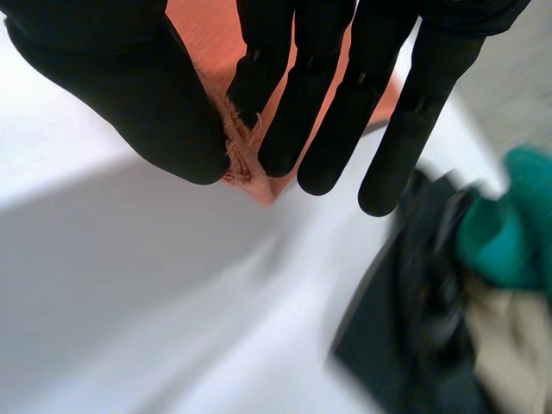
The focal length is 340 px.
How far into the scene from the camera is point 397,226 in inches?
11.48

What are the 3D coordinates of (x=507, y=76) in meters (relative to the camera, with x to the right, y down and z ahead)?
(0.345, -0.188, 0.495)

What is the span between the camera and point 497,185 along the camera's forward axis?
0.525 m

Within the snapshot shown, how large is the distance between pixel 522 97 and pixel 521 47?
0.231 ft

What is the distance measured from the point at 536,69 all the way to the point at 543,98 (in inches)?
1.69

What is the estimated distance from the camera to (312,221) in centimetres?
24.6

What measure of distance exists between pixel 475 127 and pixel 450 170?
175 mm

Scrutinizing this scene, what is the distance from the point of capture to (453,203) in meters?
0.288

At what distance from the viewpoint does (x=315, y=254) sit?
9.35 inches

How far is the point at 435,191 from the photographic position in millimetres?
301

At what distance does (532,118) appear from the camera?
0.499 meters

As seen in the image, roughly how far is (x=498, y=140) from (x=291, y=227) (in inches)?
18.51

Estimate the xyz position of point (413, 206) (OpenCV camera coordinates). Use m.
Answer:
(0.116, 0.002, 0.280)

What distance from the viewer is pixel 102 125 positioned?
0.181 m

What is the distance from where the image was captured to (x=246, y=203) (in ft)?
0.708

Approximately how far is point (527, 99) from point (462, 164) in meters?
0.158

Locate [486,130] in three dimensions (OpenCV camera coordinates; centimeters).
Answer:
(33.9, -11.7, 53.4)
